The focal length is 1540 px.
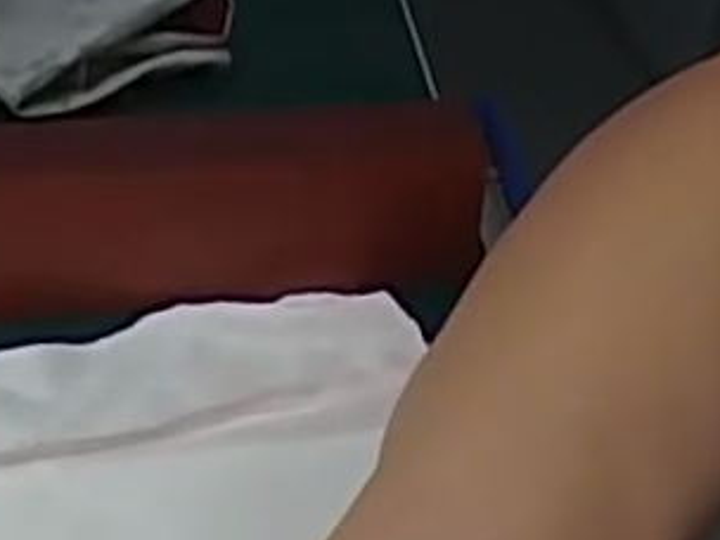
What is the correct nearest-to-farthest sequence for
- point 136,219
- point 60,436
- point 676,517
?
point 676,517, point 60,436, point 136,219

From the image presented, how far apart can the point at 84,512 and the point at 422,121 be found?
0.407 feet

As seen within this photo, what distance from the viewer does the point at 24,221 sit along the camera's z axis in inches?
13.44

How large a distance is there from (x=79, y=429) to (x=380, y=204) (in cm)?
9.0

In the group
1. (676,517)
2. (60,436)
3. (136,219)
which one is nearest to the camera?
(676,517)

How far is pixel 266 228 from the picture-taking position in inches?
14.08

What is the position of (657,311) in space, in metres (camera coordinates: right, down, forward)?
(0.055, 0.008, 0.288)

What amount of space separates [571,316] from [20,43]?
20.6 cm

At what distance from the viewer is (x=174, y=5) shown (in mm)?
439

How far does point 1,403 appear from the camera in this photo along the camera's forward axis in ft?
1.073

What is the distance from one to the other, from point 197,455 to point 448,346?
5.6cm

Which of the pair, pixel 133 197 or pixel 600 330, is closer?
pixel 600 330

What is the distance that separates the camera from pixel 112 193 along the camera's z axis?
34.1 cm

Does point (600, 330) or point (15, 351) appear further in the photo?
point (15, 351)

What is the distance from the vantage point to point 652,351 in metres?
0.280

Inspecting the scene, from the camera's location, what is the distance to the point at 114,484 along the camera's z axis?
0.307 metres

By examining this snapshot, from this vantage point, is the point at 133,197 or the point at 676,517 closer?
the point at 676,517

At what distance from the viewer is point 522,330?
0.297m

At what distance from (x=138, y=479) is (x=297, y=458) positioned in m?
0.033

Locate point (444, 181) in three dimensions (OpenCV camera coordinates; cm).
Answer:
(2.0, -2.1, 36.1)

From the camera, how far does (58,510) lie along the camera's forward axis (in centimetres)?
30.0

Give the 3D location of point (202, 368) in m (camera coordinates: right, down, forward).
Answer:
(-0.034, 0.021, 0.333)
